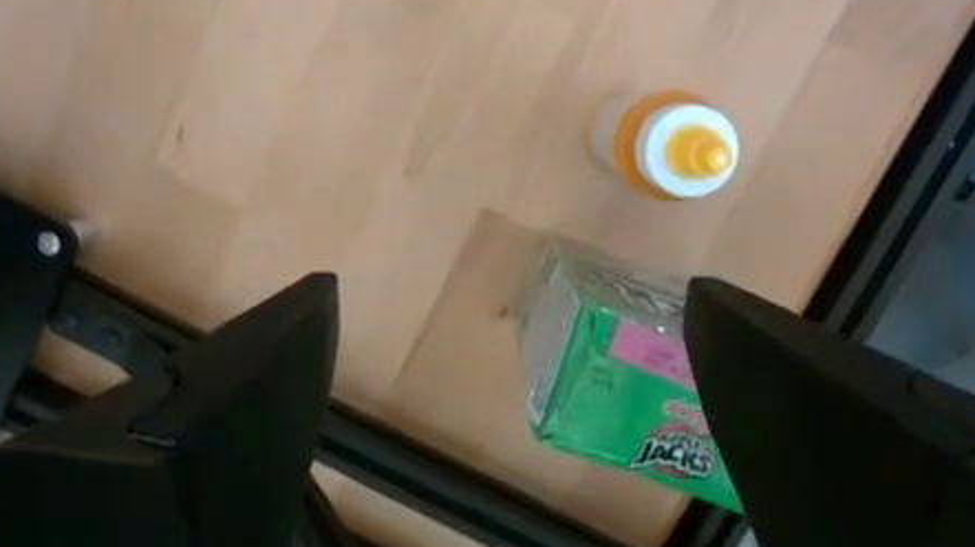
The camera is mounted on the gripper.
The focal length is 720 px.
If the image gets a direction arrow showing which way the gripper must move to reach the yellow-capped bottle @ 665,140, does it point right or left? right
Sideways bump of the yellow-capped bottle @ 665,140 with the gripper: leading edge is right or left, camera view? right
